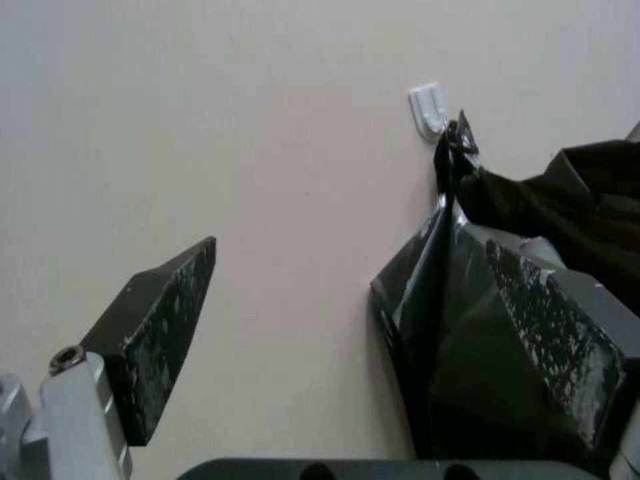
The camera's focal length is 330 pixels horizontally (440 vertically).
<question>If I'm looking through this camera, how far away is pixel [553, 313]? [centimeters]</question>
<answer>8.8 cm</answer>
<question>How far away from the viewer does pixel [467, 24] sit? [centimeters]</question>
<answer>42.6 cm</answer>
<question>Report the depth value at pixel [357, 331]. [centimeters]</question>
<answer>35.0 cm</answer>
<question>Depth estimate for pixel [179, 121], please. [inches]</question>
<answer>13.4 in</answer>
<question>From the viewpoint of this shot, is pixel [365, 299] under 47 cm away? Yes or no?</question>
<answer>Yes</answer>
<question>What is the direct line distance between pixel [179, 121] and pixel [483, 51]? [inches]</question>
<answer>15.2 in</answer>
